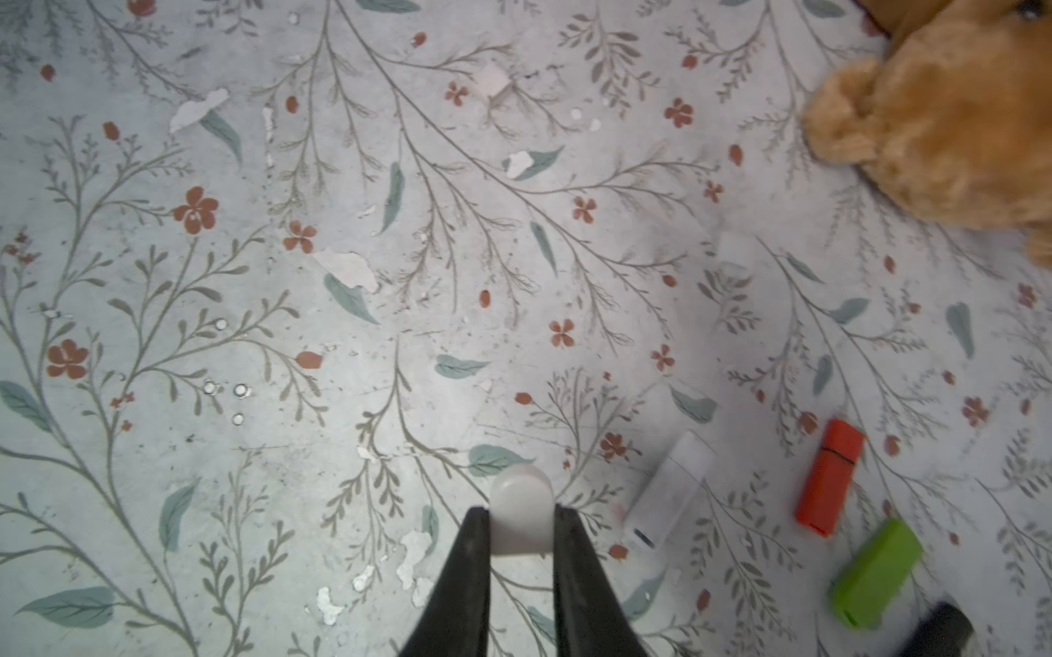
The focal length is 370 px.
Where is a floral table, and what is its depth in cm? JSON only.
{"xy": [341, 352], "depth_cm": 17.1}
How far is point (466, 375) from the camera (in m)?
0.177
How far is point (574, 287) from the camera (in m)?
0.189
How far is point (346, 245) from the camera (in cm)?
17.6
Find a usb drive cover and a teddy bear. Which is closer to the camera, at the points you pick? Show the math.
Usb drive cover: pixel (521, 515), depth ~ 9.0 cm
Teddy bear: pixel (956, 114), depth ~ 16.1 cm
Depths: 9.0 < 16.1
Answer: usb drive cover
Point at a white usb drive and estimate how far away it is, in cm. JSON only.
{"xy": [669, 491], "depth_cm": 17.5}
